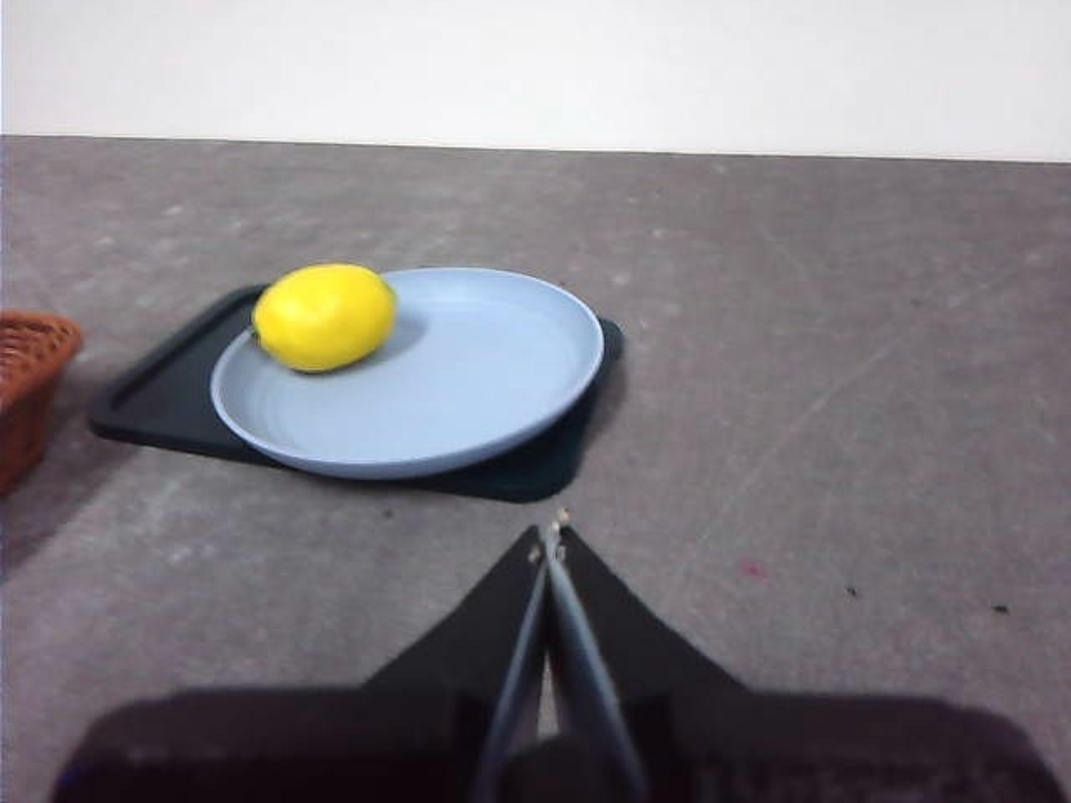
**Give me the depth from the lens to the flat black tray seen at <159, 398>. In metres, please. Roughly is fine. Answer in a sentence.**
The flat black tray seen at <159, 398> has a depth from the camera of 0.42 m.

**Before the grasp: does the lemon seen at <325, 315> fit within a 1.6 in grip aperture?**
No.

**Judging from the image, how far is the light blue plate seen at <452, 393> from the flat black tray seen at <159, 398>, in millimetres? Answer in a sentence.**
Measured in 3D, the distance from the light blue plate seen at <452, 393> to the flat black tray seen at <159, 398> is 164 mm.

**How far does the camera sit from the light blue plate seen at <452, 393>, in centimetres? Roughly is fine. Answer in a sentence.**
The light blue plate seen at <452, 393> is at a depth of 40 cm.

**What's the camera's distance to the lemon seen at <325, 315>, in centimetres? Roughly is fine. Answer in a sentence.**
Along the camera's viewing axis, the lemon seen at <325, 315> is 39 cm out.

